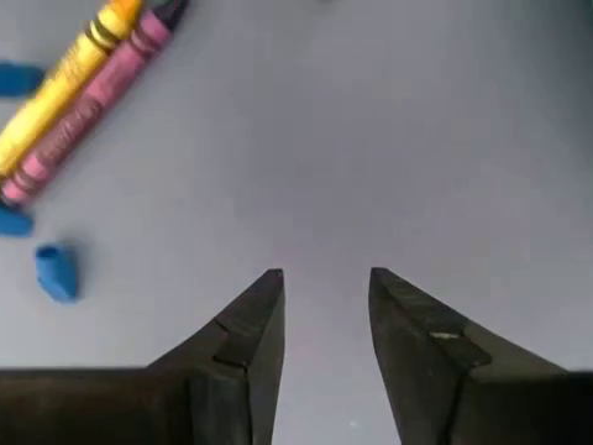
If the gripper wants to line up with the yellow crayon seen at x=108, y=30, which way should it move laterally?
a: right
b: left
b
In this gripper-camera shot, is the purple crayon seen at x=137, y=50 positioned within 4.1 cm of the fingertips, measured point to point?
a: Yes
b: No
b
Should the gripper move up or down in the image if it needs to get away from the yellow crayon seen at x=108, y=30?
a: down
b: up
a
